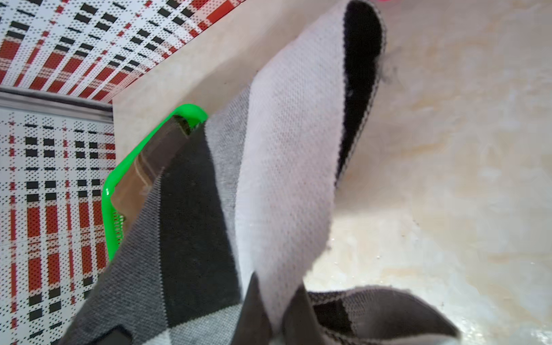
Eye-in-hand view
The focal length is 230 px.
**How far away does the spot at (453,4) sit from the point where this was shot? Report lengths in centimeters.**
It's about 27.2 cm away.

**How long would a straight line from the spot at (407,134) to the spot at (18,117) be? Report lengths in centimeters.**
Looks like 91.7 cm.

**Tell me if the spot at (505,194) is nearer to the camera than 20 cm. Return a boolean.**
False

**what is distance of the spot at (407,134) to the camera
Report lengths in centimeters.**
Approximately 29.7 cm.

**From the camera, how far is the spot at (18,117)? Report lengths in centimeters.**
It's roughly 58.8 cm from the lens.

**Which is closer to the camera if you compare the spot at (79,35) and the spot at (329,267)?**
The spot at (329,267) sits closer.

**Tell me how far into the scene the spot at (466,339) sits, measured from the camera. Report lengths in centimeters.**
The depth is 26.9 cm.

